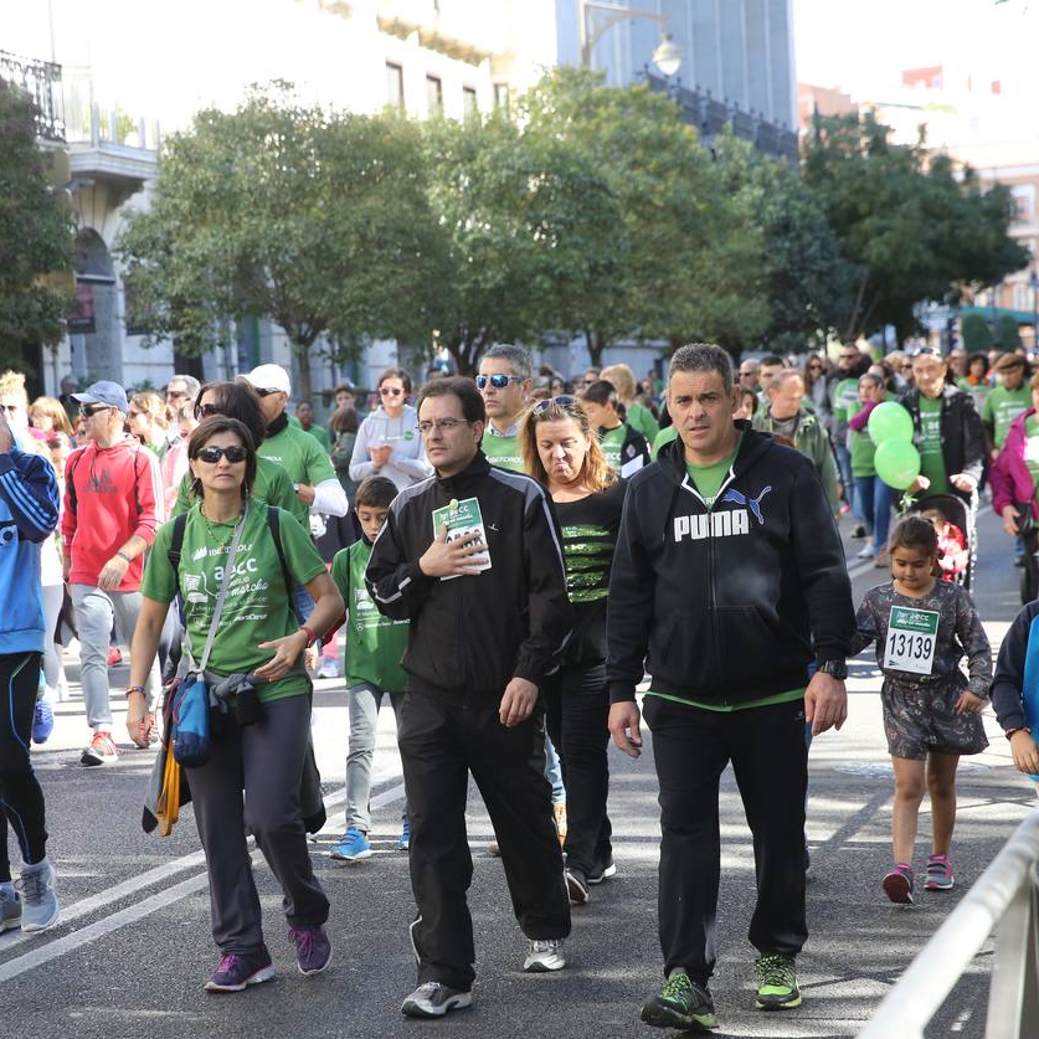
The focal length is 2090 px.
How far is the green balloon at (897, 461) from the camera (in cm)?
1313.3
